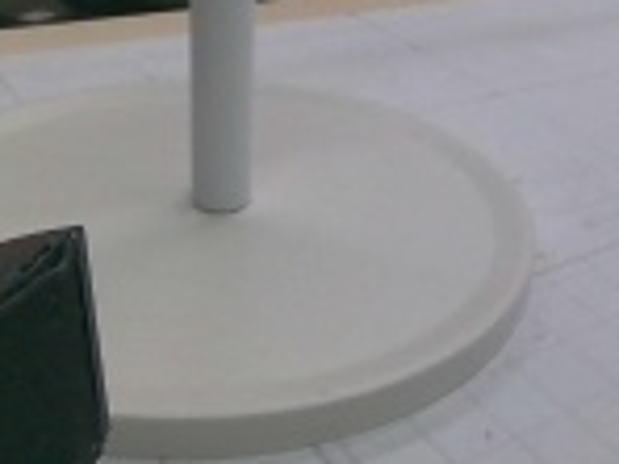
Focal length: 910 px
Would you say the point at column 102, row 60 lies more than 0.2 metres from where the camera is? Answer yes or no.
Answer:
Yes.
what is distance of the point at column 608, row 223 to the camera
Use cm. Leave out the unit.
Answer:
32.9
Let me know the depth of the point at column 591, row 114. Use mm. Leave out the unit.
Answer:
417
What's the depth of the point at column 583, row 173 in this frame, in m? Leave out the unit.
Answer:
0.362
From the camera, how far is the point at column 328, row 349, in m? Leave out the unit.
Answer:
0.243
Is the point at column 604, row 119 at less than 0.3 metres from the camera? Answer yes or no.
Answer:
No.
